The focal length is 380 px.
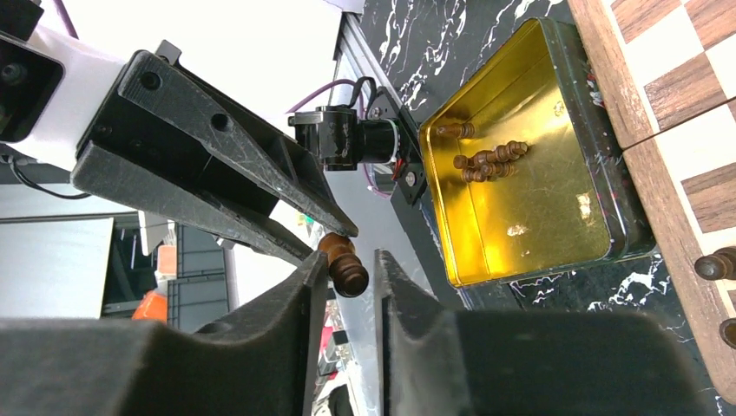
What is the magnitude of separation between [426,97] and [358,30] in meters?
0.274

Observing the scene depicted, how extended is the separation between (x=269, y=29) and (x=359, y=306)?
54.5cm

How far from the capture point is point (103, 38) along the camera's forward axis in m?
0.614

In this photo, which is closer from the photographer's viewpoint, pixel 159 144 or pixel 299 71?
pixel 159 144

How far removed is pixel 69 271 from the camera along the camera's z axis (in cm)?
263.1

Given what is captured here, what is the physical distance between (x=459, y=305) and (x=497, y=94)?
0.753 feet

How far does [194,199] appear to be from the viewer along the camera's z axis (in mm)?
172

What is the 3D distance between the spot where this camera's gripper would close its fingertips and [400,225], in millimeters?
409

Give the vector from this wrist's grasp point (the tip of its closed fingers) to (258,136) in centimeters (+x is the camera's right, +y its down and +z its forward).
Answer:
(-5.3, -5.9, 5.8)

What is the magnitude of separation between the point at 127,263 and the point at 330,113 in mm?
2933

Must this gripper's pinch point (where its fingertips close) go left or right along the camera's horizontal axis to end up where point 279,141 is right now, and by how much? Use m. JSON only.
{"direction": "left", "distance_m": 0.042}

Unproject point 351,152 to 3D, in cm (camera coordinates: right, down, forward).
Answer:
(-2.2, -7.5, 47.9)

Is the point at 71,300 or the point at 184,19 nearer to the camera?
the point at 184,19

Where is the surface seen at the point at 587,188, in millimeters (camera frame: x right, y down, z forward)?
(160, -17, 275)

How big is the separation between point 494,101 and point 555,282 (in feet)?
0.557

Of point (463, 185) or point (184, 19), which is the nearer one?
point (463, 185)

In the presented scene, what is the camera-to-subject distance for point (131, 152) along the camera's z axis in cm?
17.5

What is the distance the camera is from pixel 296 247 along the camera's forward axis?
0.175m

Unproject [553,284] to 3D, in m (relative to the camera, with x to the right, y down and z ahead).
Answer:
(0.154, 0.061, 0.311)

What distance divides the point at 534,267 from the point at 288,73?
0.629m

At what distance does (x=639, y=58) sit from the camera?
217 mm

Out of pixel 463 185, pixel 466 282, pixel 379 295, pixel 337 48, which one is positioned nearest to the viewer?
pixel 379 295

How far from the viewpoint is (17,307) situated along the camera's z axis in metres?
2.495

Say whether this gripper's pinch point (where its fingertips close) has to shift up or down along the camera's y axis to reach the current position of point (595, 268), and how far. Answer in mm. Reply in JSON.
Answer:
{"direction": "down", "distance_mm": 24}

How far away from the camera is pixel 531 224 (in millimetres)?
324

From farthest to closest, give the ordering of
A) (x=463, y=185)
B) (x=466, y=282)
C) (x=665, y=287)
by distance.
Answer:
(x=463, y=185) → (x=466, y=282) → (x=665, y=287)

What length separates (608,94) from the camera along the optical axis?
23.4 cm
